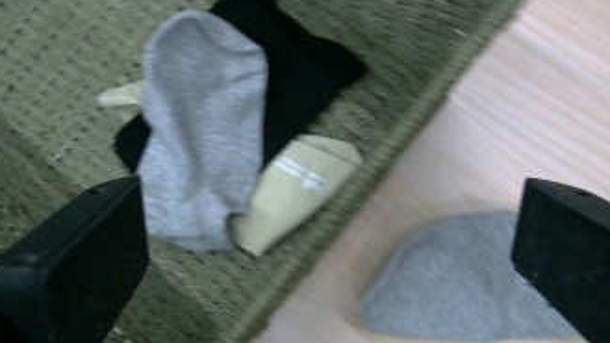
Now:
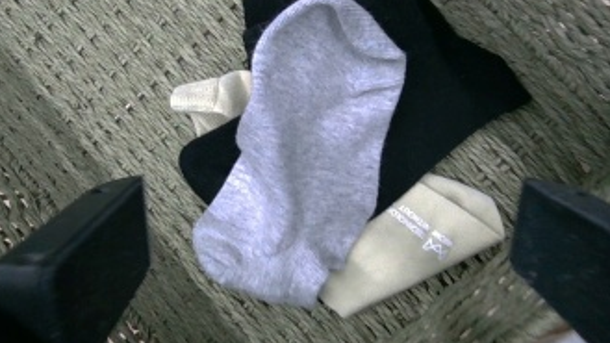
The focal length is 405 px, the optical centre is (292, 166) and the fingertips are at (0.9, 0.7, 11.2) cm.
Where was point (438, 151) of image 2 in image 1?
[306, 116]
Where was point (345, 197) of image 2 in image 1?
[236, 153]
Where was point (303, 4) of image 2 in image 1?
[175, 19]
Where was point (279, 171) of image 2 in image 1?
[176, 131]
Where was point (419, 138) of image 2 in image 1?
[290, 108]
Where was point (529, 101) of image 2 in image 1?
[369, 72]
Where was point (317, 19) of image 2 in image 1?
[190, 29]
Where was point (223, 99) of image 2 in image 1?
[136, 94]
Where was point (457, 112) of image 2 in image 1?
[315, 86]
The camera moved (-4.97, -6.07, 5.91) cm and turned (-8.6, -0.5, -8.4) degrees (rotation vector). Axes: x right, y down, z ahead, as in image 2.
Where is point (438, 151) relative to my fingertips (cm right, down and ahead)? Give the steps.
Same point in image 1: (306, 116)
Lens distortion: small
Without the rotation = (306, 116) rotated by (8.6, 0.5, 8.4) degrees = (322, 56)
Disparity in x = 322 - 438 = -116 px
Pixels from centre = 322 - 292 = 30 px
Depth = (focal length · move right - pixels from centre · move ahead) / disparity = (405 · (-4.97) - 30 · 5.91) / (-116) = (-2012.85 - 177.3) / (-116) = -2190.15 / (-116) = 18.9 cm
Right of the camera = (x - centre x) · depth / focal length = (438 - 292) · 18.9 / 405 = 6.8 cm
Down from the camera = (y - centre y) · depth / focal length = (151 - 166) · 18.9 / 405 = -0.7 cm
Offset = (right, down, depth) - fingertips = (6.8, -0.7, 18.9) - (0.9, 0.7, 11.2) = (5.9, -1.4, 7.7) cm
Between the fingers? no
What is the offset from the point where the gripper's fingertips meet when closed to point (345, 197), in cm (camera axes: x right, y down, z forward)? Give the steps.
Same point in image 1: (236, 153)
Lens distortion: small
Without the rotation = (236, 153) rotated by (8.6, 0.5, 8.4) degrees = (246, 84)
Disparity in y = 84 - 197 = -113 px
Pixels from centre = 84 - 166 = -82 px
Depth = (focal length · move down - pixels from centre · move ahead) / disparity = (405 · (-6.07) - (-82) · 5.91) / (-113) = (-2458.35 - (-484.62)) / (-113) = -1973.73 / (-113) = 17.5 cm
Right of the camera = (x - centre x) · depth / focal length = (345 - 292) · 17.5 / 405 = 2.3 cm
Down from the camera = (y - centre y) · depth / focal length = (197 - 166) · 17.5 / 405 = 1.3 cm
Offset = (right, down, depth) - fingertips = (2.3, 1.3, 17.5) - (0.9, 0.7, 11.2) = (1.4, 0.6, 6.3) cm
Between the fingers? no
